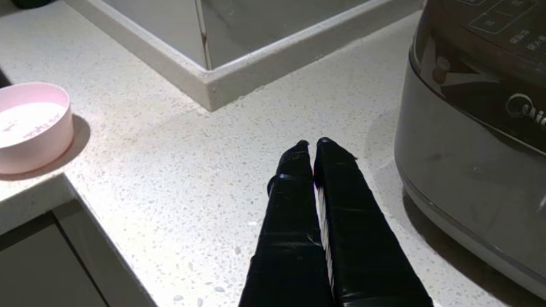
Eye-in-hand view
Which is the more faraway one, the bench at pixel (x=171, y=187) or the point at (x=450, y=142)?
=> The bench at pixel (x=171, y=187).
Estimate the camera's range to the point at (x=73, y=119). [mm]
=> 529 mm.
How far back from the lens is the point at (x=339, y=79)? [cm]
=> 56 cm.
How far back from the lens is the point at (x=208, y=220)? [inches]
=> 16 in.
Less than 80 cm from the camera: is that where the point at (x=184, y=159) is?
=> Yes.
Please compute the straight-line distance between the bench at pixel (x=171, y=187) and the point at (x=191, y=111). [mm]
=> 126 mm.
